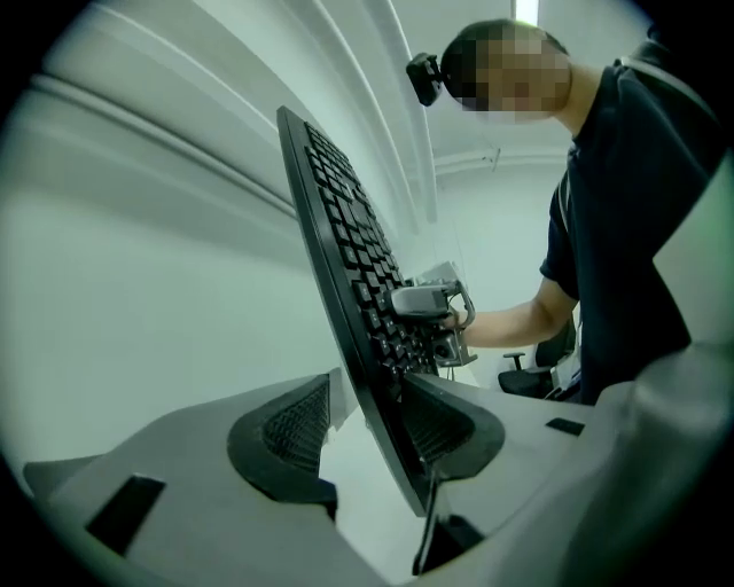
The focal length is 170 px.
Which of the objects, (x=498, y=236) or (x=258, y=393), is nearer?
(x=258, y=393)

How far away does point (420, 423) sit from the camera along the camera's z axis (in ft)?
0.24

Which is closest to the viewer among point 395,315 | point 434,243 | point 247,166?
point 395,315

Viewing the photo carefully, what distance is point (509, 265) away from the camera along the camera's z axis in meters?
1.68

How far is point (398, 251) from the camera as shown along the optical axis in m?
2.13

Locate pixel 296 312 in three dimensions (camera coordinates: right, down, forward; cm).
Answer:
(-32.1, 9.2, 75.7)

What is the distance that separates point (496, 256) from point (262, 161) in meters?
2.31

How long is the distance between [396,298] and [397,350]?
0.04 metres

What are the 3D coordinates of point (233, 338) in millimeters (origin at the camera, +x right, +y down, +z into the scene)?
(-430, 150, 469)

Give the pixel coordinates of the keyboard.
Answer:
(344, 229)

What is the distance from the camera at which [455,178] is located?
7.046 ft

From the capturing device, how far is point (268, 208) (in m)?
0.69

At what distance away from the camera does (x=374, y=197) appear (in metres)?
1.26

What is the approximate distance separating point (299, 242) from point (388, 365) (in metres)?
0.91

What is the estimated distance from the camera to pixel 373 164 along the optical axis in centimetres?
124.2

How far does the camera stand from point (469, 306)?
203 millimetres

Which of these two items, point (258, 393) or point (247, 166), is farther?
point (247, 166)

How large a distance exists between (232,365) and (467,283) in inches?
83.09
